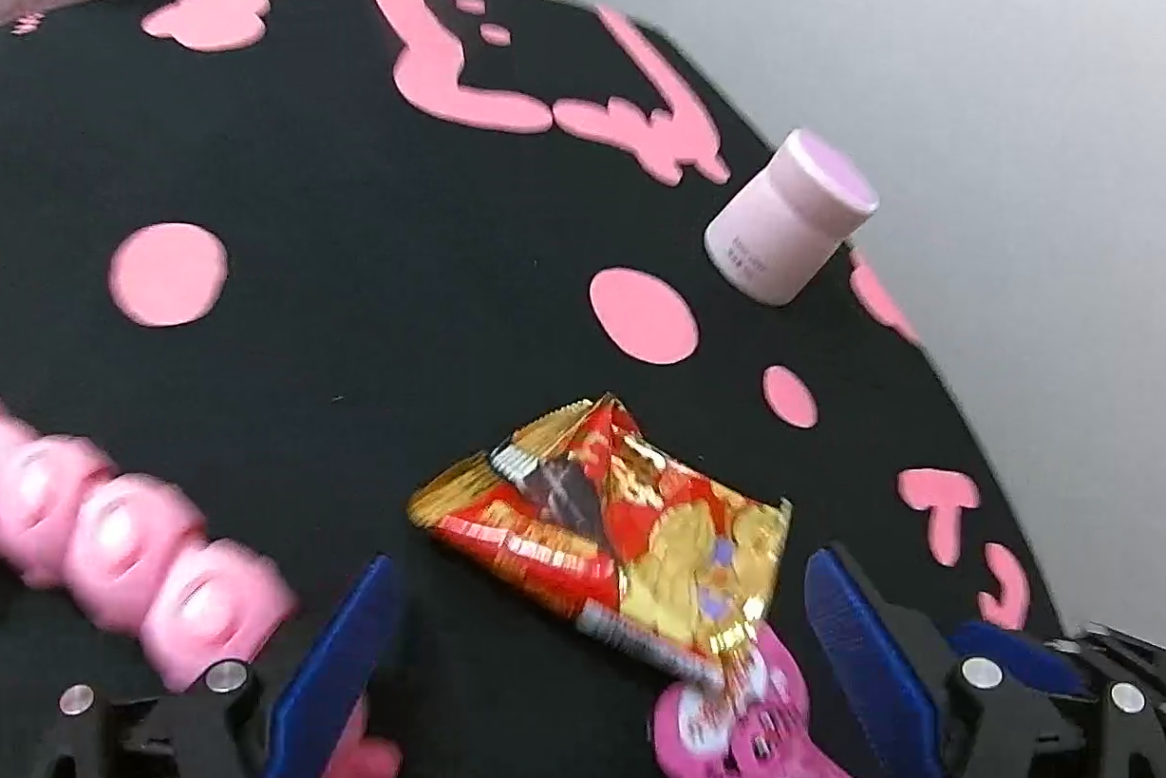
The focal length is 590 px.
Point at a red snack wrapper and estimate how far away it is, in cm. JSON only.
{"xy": [660, 560], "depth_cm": 13.4}
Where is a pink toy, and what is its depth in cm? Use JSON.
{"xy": [734, 762], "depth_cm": 12.4}
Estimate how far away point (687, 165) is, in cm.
29.5
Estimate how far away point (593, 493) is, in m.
0.14
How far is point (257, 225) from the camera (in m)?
0.16
